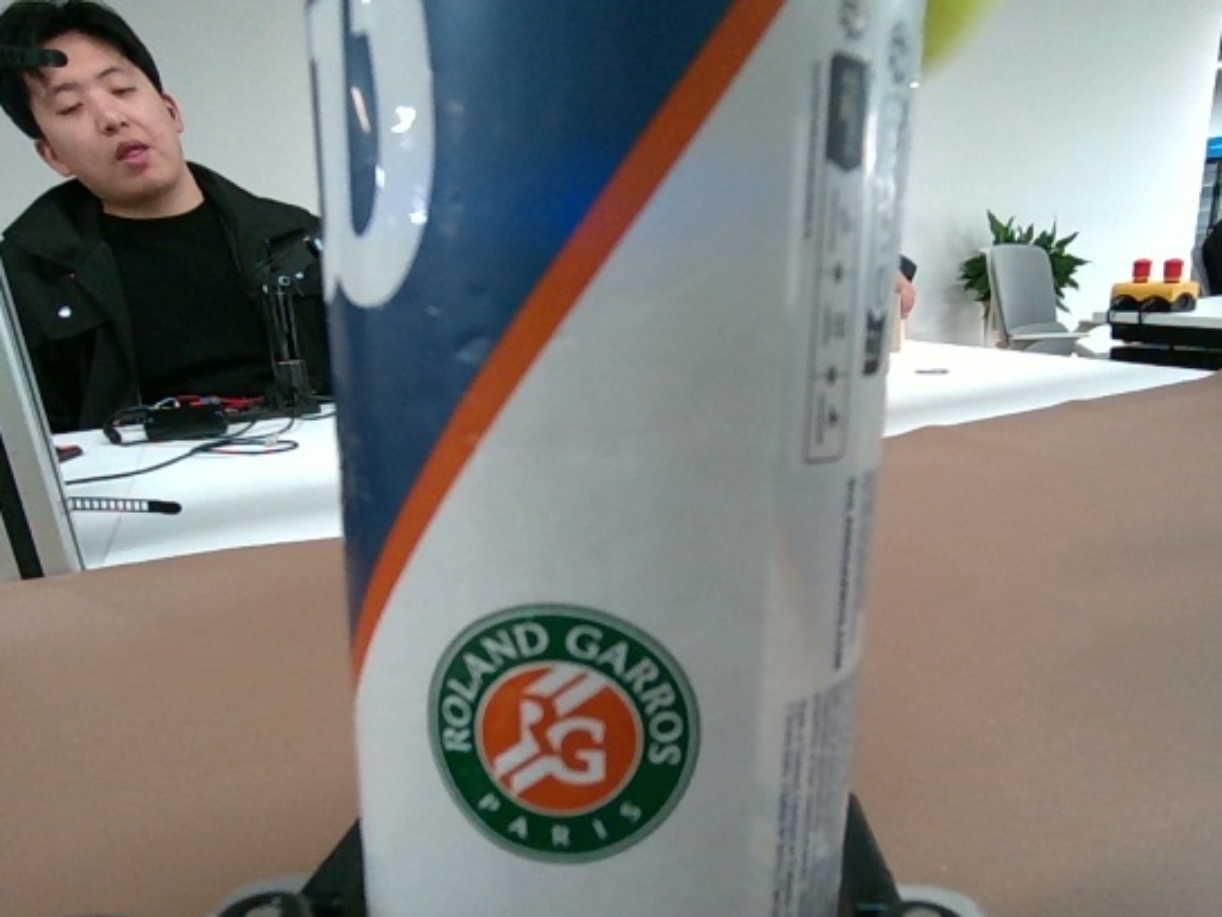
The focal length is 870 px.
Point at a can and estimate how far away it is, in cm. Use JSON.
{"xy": [625, 450], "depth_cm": 8.3}
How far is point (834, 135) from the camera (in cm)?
8.0
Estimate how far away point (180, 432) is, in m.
1.05
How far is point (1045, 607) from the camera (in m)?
0.41
